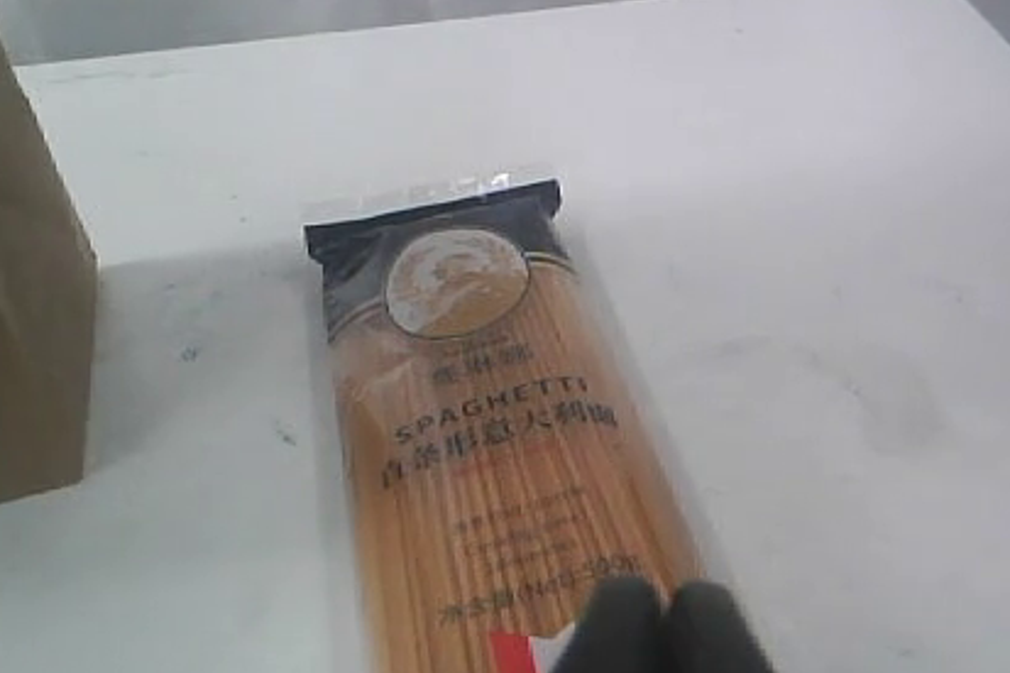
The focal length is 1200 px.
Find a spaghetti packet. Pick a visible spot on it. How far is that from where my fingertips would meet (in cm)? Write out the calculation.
Where the fingertips would meet: pixel (660, 671), depth ~ 12.0 cm
Spaghetti packet: pixel (507, 480), depth ~ 33.6 cm
Ahead = object depth - fingertip depth = 33.6 - 12.0 = 21.6 cm
Right of the fingertips ~ -4.4 cm
Down from the fingertips ~ 0.4 cm
Total distance = sqrt(ahead**2 + right**2 + down**2) = sqrt(21.6**2 + (-4.4)**2 + 0.4**2) = 22.0 cm
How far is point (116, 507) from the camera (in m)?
0.383
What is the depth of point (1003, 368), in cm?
40.7
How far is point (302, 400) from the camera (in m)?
0.421
